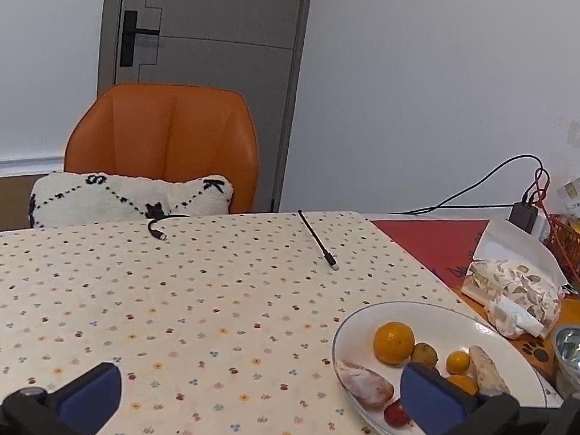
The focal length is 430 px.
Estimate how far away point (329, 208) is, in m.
1.699
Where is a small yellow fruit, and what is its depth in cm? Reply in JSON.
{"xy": [459, 362], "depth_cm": 36.7}
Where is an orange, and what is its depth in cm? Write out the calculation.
Pixel: (393, 343)
Endpoints: (393, 322), (393, 365)
Span in the image = 365 - 322 = 43 px
Physical span ≈ 4.0 cm
Depth = focal length * physical span / span in the image = 430 * 4.0 / 43 = 40.0 cm
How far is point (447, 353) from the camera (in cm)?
39.6
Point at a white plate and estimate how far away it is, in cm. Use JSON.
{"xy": [450, 331], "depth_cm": 40.7}
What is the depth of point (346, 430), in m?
0.315
